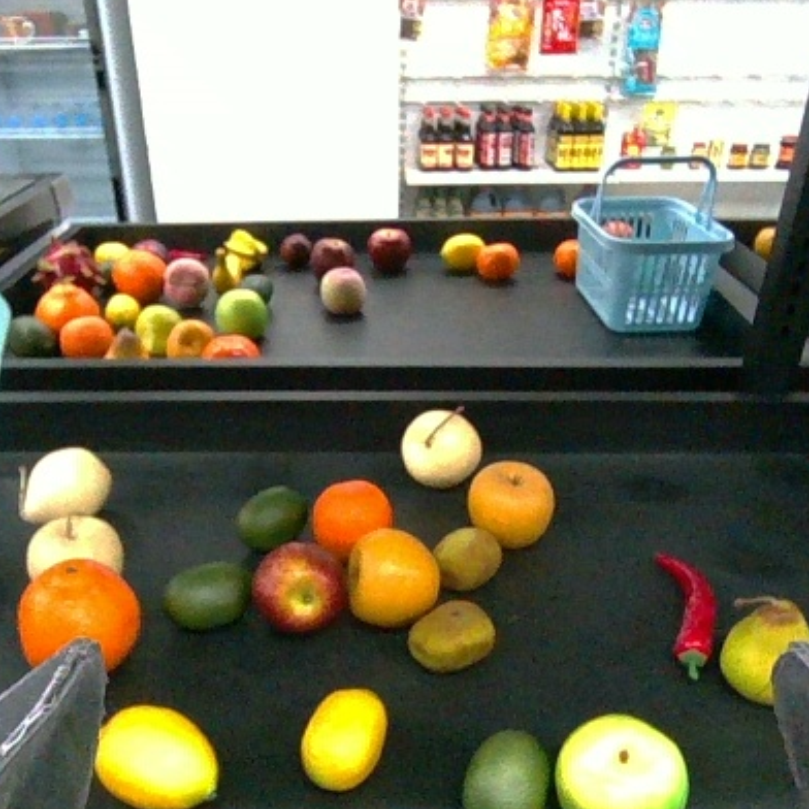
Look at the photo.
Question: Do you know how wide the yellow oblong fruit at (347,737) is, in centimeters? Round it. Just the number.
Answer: 6

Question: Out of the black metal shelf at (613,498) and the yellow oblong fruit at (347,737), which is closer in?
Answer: yellow oblong fruit

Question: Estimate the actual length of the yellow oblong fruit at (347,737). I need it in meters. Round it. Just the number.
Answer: 0.08

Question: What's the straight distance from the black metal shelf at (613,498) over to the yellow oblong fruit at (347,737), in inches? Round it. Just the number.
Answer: 18

